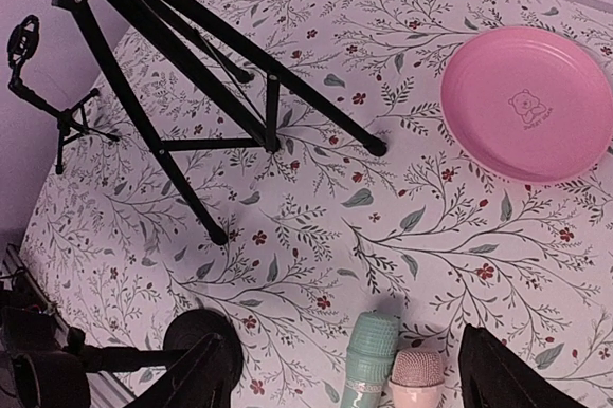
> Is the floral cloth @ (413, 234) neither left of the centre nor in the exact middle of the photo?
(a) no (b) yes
(b) yes
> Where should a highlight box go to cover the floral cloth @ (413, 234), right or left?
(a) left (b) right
(b) right
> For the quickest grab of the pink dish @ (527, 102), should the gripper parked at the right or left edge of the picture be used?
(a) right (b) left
(a) right
